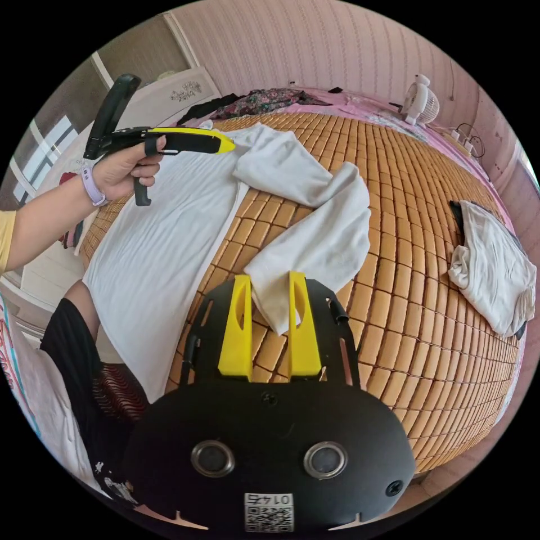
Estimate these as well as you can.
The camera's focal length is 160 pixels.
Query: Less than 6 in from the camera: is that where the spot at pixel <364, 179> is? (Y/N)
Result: N
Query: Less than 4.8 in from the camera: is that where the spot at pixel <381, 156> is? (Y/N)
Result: N
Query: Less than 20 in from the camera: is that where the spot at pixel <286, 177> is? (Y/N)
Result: Y
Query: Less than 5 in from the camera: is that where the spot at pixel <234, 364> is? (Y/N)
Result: Y
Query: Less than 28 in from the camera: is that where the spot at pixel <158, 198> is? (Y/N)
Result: Y
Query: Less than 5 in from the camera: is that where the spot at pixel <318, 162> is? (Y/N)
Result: N
